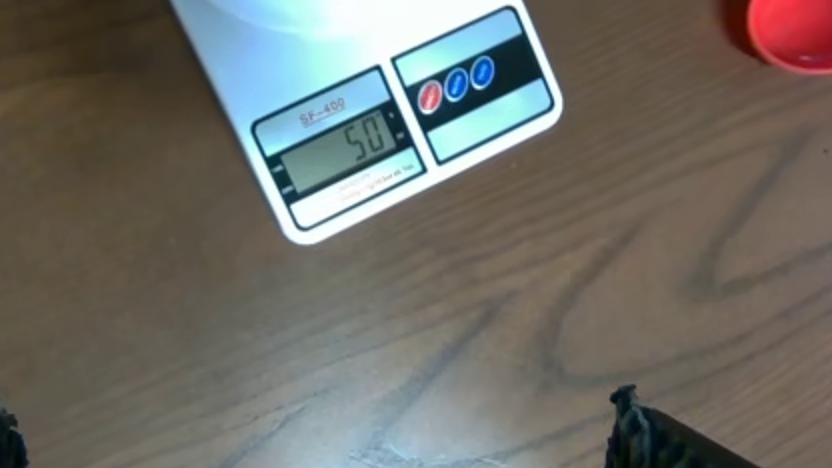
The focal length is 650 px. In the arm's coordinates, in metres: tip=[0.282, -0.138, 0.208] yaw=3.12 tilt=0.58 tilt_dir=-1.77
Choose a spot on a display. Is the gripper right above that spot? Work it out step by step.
Display: pixel (357, 143)
Going straight down, the gripper lands at: (265, 335)
Error right in the picture ≈ 0.040 m
Error up in the picture ≈ 0.090 m
Picture right, in the arm's axes = (cos(yaw), sin(yaw)) = (cos(3.12), sin(3.12)) = (-1.000, 0.022)
Picture up, in the arm's axes = (-sin(yaw), cos(yaw)) = (-0.022, -1.000)
Move = error right * picture right + error up * picture up = 0.040 * (-1.000, 0.022) + 0.090 * (-0.022, -1.000) = (-0.042, -0.089) m
New position = tip + move = (0.282, -0.138) + (-0.042, -0.089) = (0.240, -0.227) m
Distance to move = sqrt((-0.042)^2 + (-0.089)^2) = 0.098 m
Lined up (within 0.02 m)? 0.098 >= 0.02, so no
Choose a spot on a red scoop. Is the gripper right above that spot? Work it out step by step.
Red scoop: pixel (831, 5)
Going straight down, the gripper lands at: (265, 335)
Error right in the picture ≈ 0.293 m
Error up in the picture ≈ 0.172 m
Picture right, in the arm's axes = (cos(yaw), sin(yaw)) = (cos(3.12), sin(3.12)) = (-1.000, 0.022)
Picture up, in the arm's axes = (-sin(yaw), cos(yaw)) = (-0.022, -1.000)
Move = error right * picture right + error up * picture up = 0.293 * (-1.000, 0.022) + 0.172 * (-0.022, -1.000) = (-0.297, -0.166) m
New position = tip + move = (0.282, -0.138) + (-0.297, -0.166) = (-0.015, -0.304) m
Distance to move = sqrt((-0.297)^2 + (-0.166)^2) = 0.340 m
Lined up (within 0.02 m)? 0.340 >= 0.02, so no
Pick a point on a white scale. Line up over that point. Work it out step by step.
White scale: pixel (383, 77)
Going straight down, the gripper lands at: (265, 335)
Error right in the picture ≈ 0.052 m
Error up in the picture ≈ 0.120 m
Picture right, in the arm's axes = (cos(yaw), sin(yaw)) = (cos(3.12), sin(3.12)) = (-1.000, 0.022)
Picture up, in the arm's axes = (-sin(yaw), cos(yaw)) = (-0.022, -1.000)
Move = error right * picture right + error up * picture up = 0.052 * (-1.000, 0.022) + 0.120 * (-0.022, -1.000) = (-0.055, -0.119) m
New position = tip + move = (0.282, -0.138) + (-0.055, -0.119) = (0.227, -0.257) m
Distance to move = sqrt((-0.055)^2 + (-0.119)^2) = 0.131 m
Lined up before the move (within 0.02 m)? 0.131 >= 0.02, so no
